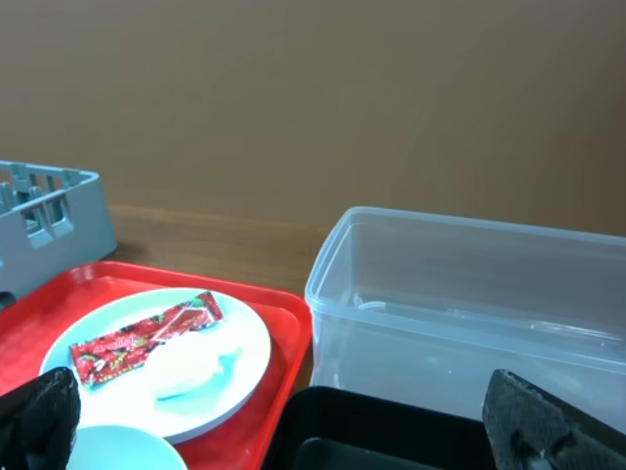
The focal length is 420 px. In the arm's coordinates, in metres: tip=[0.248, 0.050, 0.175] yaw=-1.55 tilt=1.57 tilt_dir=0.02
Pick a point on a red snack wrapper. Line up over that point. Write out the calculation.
Red snack wrapper: pixel (107, 357)
Spot straight below the gripper: below the picture
Offset right in the picture ~ -0.148 m
Offset up in the picture ~ 0.211 m
Picture right, in the arm's axes = (cos(yaw), sin(yaw)) = (cos(-1.55), sin(-1.55)) = (0.021, -1.000)
Picture up, in the arm's axes = (-sin(yaw), cos(yaw)) = (1.000, 0.021)
Move = offset right * picture right + offset up * picture up = -0.148 * (0.021, -1.000) + 0.211 * (1.000, 0.021) = (0.208, 0.152) m
New position = tip + move = (0.248, 0.050) + (0.208, 0.152) = (0.456, 0.202) m
Distance to move = sqrt(0.208**2 + 0.152**2) = 0.258 m
Lined up already (within 0.02 m)? 0.258 >= 0.02, so no
